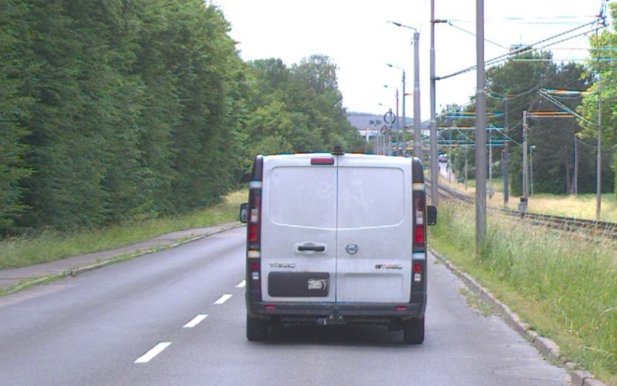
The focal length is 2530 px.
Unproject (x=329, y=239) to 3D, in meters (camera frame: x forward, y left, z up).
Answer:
(24.82, -0.21, -0.45)

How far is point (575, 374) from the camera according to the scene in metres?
22.2

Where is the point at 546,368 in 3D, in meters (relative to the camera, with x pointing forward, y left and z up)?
(23.00, -2.17, -1.59)

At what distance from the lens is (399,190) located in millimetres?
24865

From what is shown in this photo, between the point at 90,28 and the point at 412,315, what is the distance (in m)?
50.0

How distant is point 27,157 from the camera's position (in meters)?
61.8

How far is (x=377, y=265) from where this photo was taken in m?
24.8

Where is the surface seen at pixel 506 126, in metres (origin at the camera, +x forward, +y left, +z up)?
(52.35, -4.10, 1.36)

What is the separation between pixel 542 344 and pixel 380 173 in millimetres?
2897

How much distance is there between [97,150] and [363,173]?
53.0 metres

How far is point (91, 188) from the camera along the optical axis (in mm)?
72518

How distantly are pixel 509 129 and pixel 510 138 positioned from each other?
19 cm

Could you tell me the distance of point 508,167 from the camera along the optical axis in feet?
172

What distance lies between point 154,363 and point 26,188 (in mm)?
39308

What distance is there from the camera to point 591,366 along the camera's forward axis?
74.3 ft

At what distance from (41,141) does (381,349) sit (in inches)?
1797

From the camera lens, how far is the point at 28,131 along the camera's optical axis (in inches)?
2383

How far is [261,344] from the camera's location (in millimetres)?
25655
